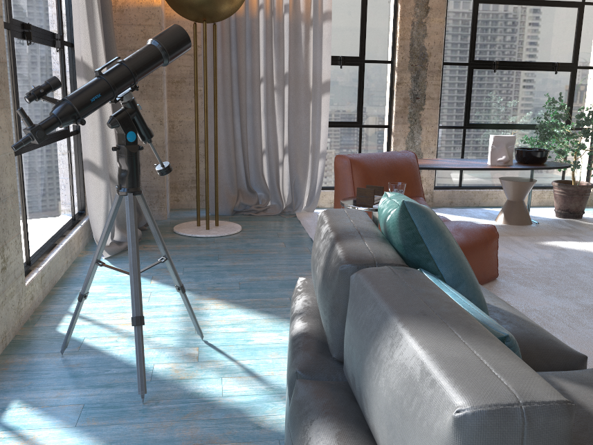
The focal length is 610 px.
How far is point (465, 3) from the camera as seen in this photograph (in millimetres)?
6007

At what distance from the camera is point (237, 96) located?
5.70m

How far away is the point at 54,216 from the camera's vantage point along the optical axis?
3.93m

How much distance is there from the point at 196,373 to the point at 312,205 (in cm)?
352

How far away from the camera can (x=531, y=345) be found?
6.39ft

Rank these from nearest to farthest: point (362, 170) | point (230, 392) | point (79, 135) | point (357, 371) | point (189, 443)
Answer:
point (357, 371)
point (189, 443)
point (230, 392)
point (362, 170)
point (79, 135)

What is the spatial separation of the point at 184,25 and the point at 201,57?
1.01ft

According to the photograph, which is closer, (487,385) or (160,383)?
(487,385)

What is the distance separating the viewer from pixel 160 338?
2.89 meters

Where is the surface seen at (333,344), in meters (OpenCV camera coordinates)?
(0.11, 0.37, 1.84)

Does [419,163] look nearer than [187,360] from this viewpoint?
No

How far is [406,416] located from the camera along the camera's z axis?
112 centimetres

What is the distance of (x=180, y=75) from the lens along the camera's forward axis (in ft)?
18.8

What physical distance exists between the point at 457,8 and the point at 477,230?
3164 mm

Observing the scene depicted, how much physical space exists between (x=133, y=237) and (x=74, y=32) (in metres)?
1.94

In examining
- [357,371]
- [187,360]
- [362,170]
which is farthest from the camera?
[362,170]

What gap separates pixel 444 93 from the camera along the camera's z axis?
617cm

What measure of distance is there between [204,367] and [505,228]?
3.57 m

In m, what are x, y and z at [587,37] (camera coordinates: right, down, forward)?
(2.97, -1.89, 6.25)

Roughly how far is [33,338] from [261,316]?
1.09 meters

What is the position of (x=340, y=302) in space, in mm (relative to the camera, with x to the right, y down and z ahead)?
(130, 235, 1794)

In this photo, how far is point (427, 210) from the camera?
6.39ft

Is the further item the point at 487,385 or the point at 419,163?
the point at 419,163
